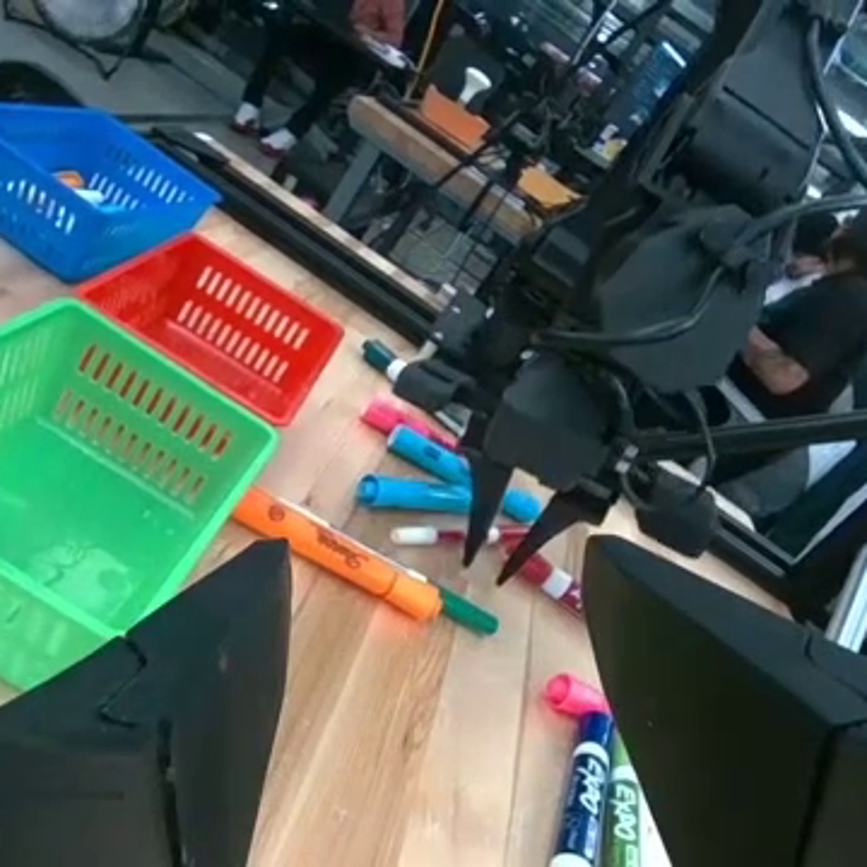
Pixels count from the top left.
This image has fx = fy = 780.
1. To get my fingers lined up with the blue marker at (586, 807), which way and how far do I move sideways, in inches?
I'd say 3.2 in to the right.
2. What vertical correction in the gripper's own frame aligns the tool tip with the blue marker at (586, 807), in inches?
In the tool frame, the vertical correction needed to align with the blue marker at (586, 807) is 8.1 in down.
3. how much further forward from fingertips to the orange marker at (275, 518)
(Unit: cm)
24.5 cm from the fingertips.
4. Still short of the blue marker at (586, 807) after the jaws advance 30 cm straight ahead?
no
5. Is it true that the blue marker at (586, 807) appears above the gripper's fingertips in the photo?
No.
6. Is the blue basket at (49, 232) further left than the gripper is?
yes
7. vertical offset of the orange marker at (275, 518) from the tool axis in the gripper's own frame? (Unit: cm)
The TCP, moving up or down in gripper coordinates to center on the orange marker at (275, 518), needs to go 10.9 cm down.
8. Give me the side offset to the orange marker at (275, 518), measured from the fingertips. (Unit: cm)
For the orange marker at (275, 518): 5.8 cm to the left.
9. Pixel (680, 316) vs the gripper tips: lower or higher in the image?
In the image, pixel (680, 316) appears higher than the gripper tips.
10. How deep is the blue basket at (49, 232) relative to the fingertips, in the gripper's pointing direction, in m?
About 0.365 m, forward only.
